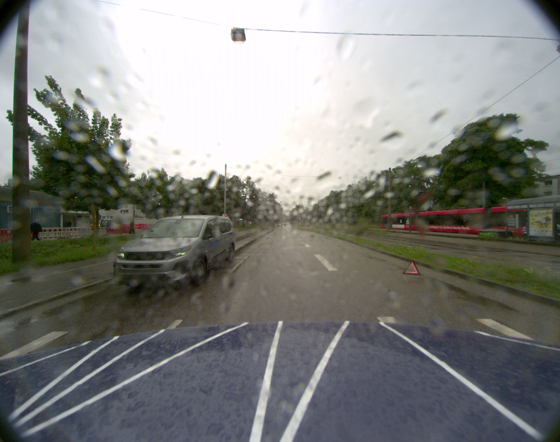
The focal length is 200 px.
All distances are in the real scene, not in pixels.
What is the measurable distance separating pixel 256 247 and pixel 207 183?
97.5 feet

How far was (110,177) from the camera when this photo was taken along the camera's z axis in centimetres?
958

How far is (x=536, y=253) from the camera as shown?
1061 cm

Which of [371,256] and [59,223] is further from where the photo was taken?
[59,223]

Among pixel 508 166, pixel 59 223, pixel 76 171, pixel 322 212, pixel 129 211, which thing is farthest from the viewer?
pixel 322 212

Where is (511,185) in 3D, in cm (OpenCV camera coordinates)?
(3630, -587, 3092)

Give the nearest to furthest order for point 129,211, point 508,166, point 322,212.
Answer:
1. point 508,166
2. point 129,211
3. point 322,212

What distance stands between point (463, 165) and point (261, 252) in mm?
40002

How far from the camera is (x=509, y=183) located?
31.0 meters

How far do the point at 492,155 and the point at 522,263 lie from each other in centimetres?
3417

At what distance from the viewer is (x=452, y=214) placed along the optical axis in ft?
85.5

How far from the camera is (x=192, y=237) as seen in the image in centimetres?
695

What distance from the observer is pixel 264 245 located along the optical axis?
1420 cm

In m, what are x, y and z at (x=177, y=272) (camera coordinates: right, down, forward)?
(-2.18, 1.04, 4.13)

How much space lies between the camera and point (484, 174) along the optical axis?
3238 centimetres

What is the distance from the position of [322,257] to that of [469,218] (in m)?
28.8

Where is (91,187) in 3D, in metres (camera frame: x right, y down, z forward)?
(-8.33, -1.58, 8.63)

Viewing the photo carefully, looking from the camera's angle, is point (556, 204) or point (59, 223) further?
point (59, 223)

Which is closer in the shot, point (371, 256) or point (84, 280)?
point (84, 280)

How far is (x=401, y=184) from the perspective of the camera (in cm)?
5195

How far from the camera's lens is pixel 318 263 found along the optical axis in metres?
7.62

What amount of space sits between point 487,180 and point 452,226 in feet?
49.3

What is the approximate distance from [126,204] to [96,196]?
36.0 feet
